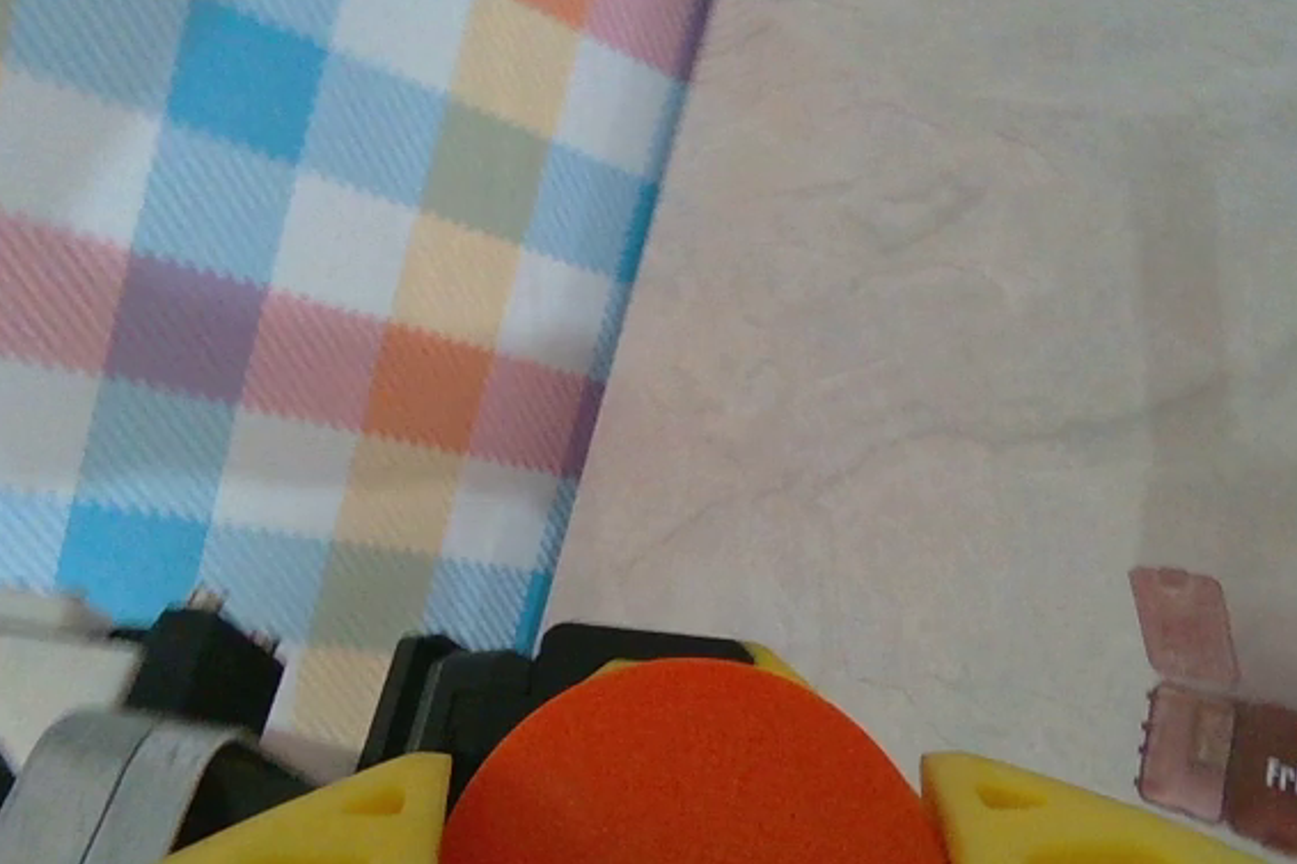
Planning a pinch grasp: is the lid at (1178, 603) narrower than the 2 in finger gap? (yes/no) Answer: Yes
